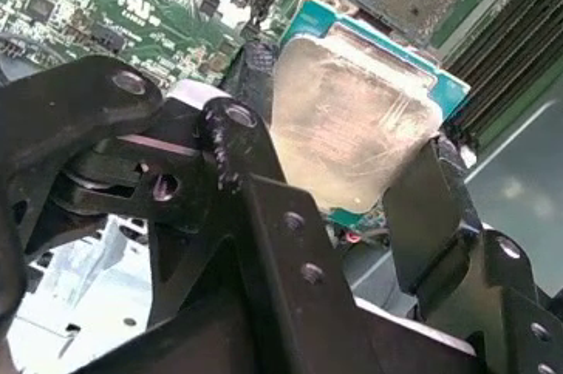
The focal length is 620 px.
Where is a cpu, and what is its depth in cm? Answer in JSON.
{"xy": [348, 124], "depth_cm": 14.6}
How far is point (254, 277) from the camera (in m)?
0.078
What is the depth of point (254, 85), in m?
0.129
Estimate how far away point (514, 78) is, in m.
0.296
